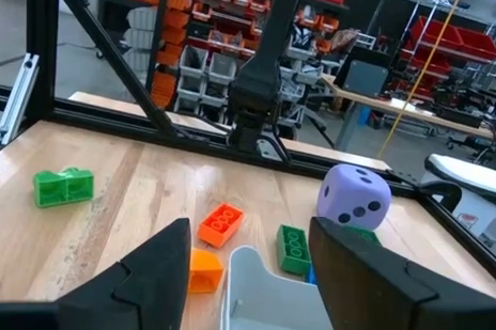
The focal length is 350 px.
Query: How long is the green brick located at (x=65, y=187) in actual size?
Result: 64 millimeters
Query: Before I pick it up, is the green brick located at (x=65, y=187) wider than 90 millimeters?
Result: no
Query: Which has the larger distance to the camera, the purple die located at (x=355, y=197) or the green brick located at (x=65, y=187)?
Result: the purple die
